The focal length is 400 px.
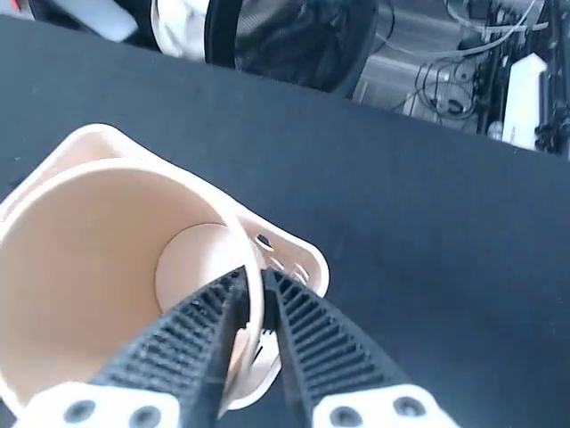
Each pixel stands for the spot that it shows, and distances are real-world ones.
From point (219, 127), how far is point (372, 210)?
15.9 cm

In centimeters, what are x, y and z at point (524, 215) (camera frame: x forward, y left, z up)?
(35.6, -21.3, -0.7)

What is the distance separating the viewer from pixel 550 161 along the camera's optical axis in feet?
1.228

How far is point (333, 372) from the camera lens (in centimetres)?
8.8

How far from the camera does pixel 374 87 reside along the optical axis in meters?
0.803

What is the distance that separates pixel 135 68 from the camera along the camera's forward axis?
0.395 metres

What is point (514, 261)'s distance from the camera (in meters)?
0.342

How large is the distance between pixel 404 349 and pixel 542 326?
0.115 meters

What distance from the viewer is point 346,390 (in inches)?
3.29

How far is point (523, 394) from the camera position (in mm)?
308

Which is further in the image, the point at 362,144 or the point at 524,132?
the point at 524,132

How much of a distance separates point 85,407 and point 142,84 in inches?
14.32

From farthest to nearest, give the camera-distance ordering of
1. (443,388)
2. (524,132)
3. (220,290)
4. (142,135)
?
(524,132), (142,135), (443,388), (220,290)

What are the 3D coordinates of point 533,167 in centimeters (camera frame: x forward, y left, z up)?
(37.2, -23.1, 3.6)

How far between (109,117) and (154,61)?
73 mm

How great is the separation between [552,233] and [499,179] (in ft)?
0.206

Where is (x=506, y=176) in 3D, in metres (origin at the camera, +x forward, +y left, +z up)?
(0.368, -0.204, 0.027)

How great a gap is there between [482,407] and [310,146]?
0.250m

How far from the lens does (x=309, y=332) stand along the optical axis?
100 mm

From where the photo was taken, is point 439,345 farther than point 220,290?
Yes

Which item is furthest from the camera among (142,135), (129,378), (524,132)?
(524,132)

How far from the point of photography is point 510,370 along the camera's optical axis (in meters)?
0.314

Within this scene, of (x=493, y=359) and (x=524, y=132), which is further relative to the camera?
(x=524, y=132)
